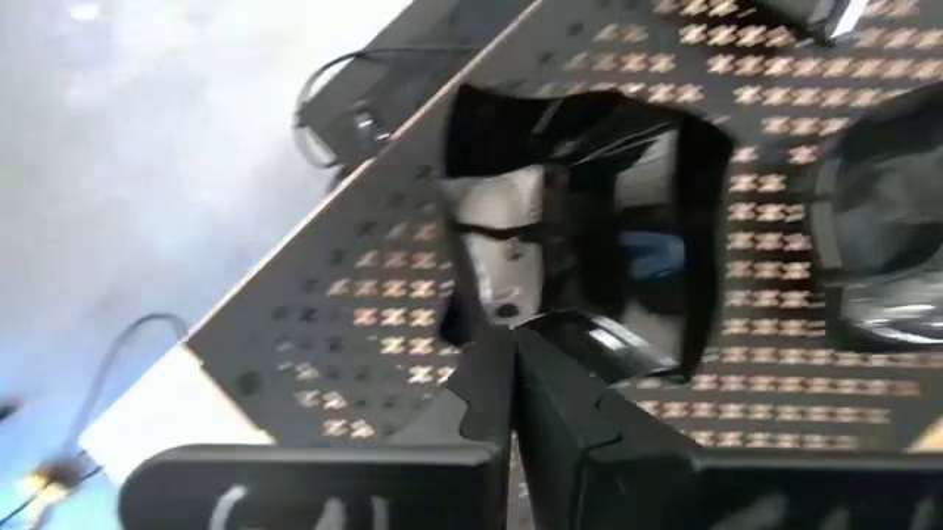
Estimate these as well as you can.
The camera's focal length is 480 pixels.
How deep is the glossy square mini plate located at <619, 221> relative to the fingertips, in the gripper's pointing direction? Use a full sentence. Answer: In the pointing direction, the distance still to close between the jaws and the glossy square mini plate located at <619, 221> is 7.0 centimetres.
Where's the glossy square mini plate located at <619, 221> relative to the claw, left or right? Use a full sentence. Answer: The lateral correction needed for the glossy square mini plate located at <619, 221> is to the right.
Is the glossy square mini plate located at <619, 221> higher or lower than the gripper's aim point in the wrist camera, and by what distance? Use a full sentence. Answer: Relative to where the jaws point in the wrist view, the glossy square mini plate located at <619, 221> is 1.3 centimetres up.
